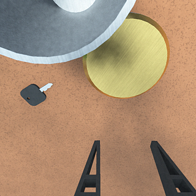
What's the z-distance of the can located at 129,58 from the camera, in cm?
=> 14.5 centimetres
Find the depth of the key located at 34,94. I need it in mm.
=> 202 millimetres
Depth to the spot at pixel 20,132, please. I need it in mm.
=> 242 millimetres
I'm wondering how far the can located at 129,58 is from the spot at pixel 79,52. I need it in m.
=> 0.091 metres
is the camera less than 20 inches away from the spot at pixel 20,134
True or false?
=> true
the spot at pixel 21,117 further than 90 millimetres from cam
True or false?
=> true
